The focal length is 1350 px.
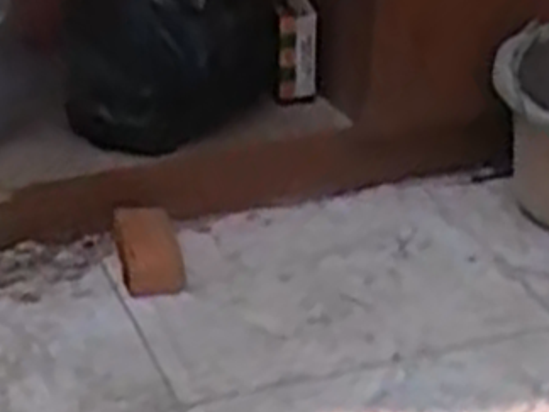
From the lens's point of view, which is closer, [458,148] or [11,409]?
[11,409]

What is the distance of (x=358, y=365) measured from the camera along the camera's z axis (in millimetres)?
1264

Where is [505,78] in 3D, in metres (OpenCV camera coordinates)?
(0.229, -0.126, 1.376)

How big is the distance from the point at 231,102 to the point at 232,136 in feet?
0.127

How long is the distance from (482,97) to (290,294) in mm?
382

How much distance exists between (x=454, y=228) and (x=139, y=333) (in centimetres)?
39.1

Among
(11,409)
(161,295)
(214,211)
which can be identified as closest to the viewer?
(11,409)

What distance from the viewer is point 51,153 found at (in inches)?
55.72

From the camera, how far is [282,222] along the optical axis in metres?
1.495

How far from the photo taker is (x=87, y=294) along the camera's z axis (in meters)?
1.344

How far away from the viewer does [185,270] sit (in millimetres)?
1375

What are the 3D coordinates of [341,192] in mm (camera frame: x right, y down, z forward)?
(76, -16, 1567)

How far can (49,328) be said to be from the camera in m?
1.289

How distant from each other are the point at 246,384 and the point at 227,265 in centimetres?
20.5

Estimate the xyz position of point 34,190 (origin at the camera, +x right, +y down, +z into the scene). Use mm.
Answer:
(-247, -16, 1383)

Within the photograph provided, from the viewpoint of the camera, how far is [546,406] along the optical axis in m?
1.226

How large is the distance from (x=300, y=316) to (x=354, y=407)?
0.462ft

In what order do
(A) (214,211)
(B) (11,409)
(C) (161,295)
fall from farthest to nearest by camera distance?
(A) (214,211)
(C) (161,295)
(B) (11,409)

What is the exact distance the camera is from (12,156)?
4.560 feet

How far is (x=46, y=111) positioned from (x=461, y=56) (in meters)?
0.478

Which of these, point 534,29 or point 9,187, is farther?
point 534,29

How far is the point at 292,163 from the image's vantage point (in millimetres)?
1546

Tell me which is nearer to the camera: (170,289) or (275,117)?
(170,289)
